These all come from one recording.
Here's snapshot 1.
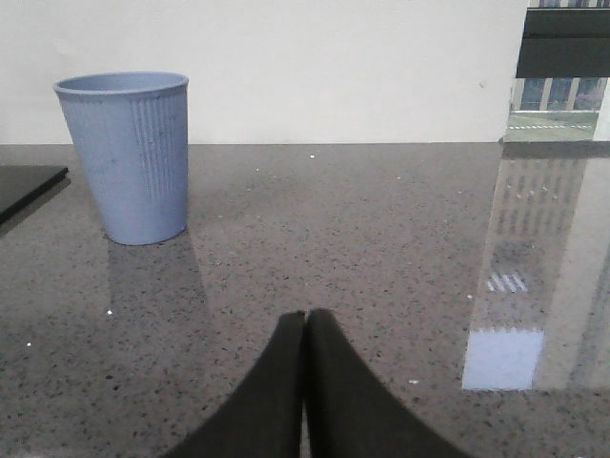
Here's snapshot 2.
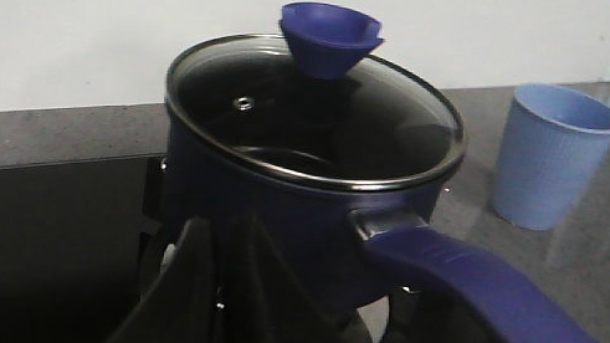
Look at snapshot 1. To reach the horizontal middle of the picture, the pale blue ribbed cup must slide right.
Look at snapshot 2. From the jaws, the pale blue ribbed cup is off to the right as seen in the photo.
